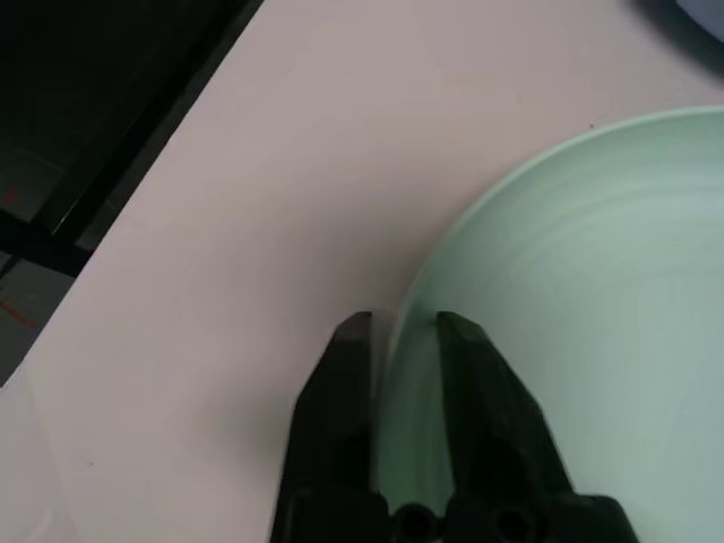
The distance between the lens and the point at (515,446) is 7.2 cm.
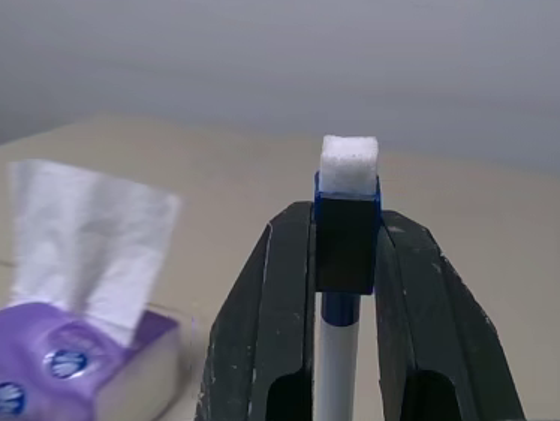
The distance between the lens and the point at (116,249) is 37.2 cm.
